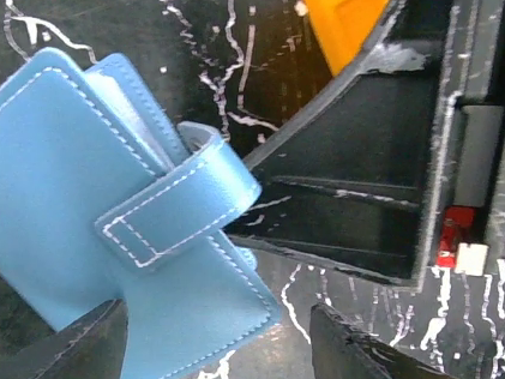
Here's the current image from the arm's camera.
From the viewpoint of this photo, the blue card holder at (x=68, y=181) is 12.5 cm away.
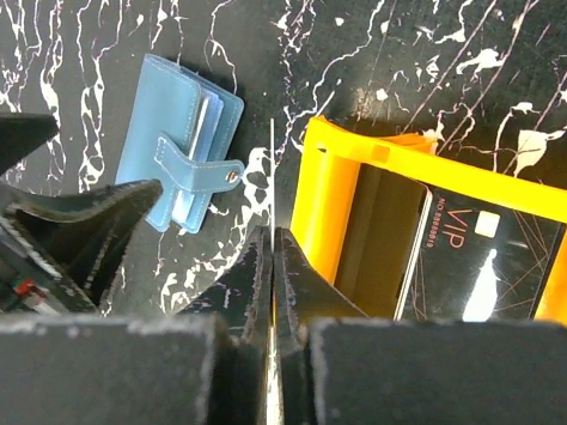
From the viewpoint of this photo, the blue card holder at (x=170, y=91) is 29.8 cm away.
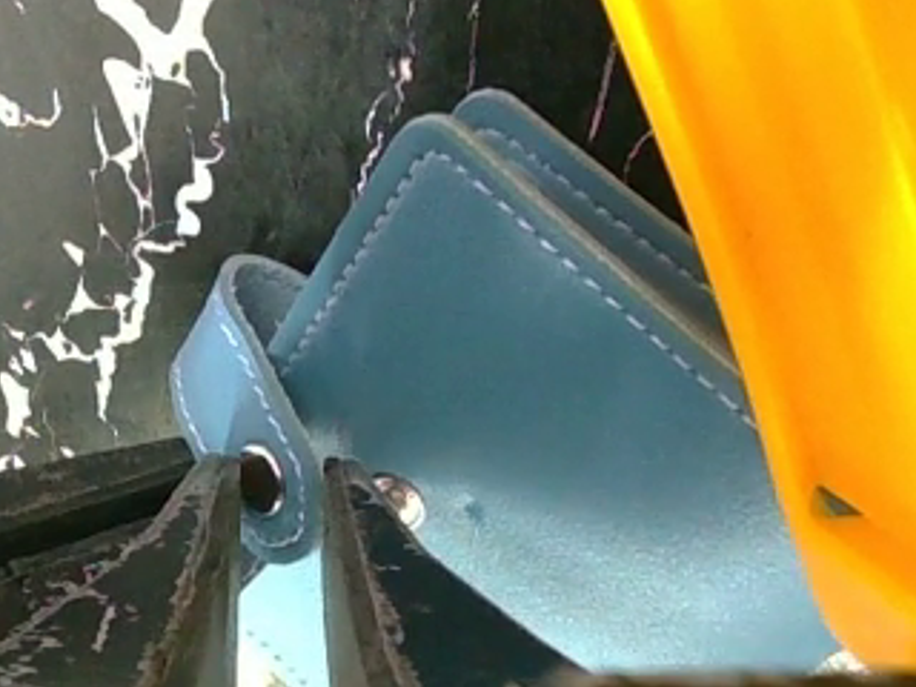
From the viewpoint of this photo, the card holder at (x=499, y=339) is 12.7 cm away.
